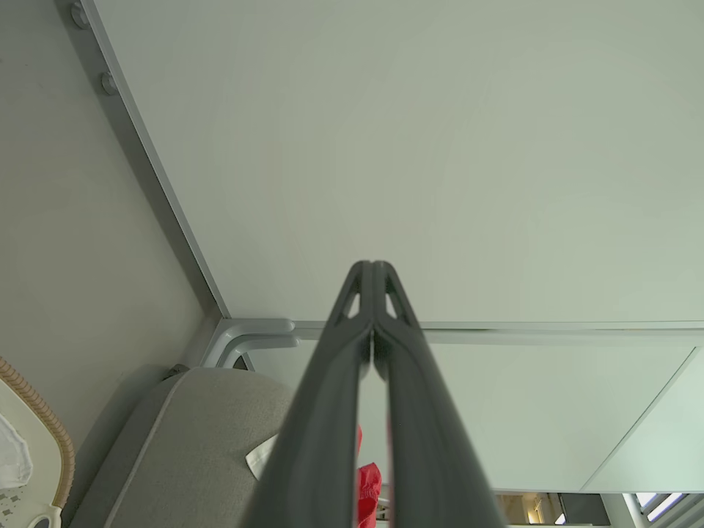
What's the depth to pixel 649,52?
0.477m
Please tell me whether pixel 259,268 or pixel 89,375 is farther from the camera.
pixel 259,268
Distance of pixel 560,251 from the lens?
0.692m
What's the depth of pixel 226,467 in this frame?
0.562m
Camera distance of pixel 252,243?
0.760m
What's the range from the camera to pixel 38,416?
0.362m
